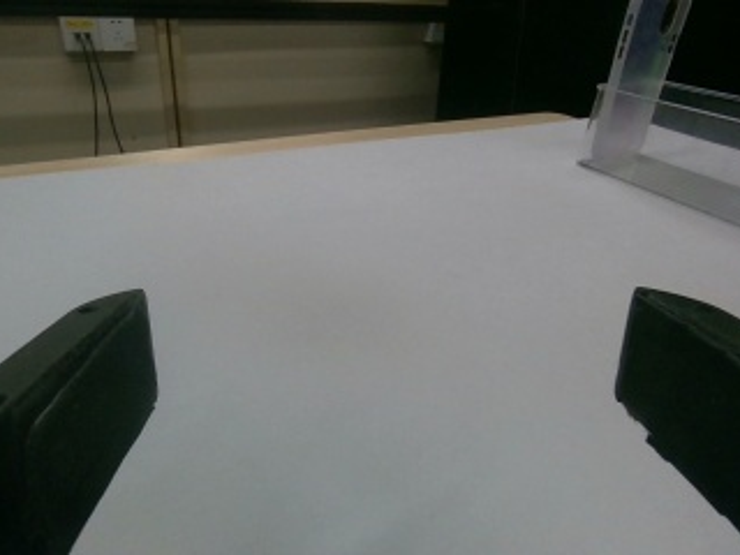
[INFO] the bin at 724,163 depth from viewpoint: 39.1 centimetres
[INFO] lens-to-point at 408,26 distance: 174.0 centimetres
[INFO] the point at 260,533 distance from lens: 15.9 centimetres
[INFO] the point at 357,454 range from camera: 18.9 centimetres
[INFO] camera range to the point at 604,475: 19.4 centimetres
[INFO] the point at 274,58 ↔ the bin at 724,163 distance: 138.3 centimetres
